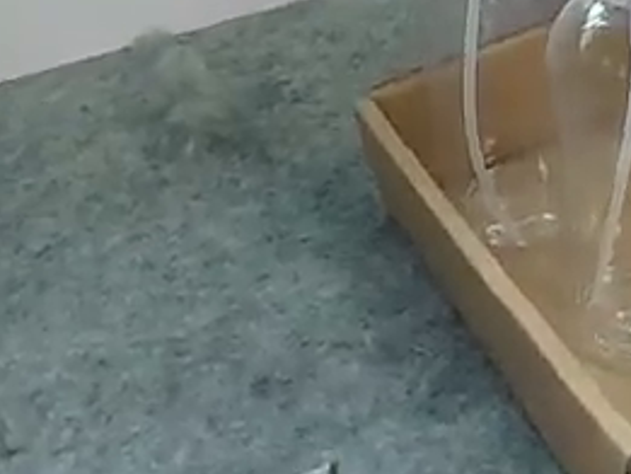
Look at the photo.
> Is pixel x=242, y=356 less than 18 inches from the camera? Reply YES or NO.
YES
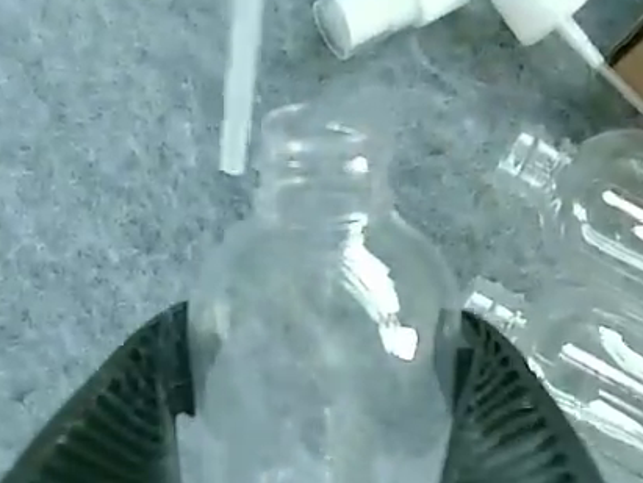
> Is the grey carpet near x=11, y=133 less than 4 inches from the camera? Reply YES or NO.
NO
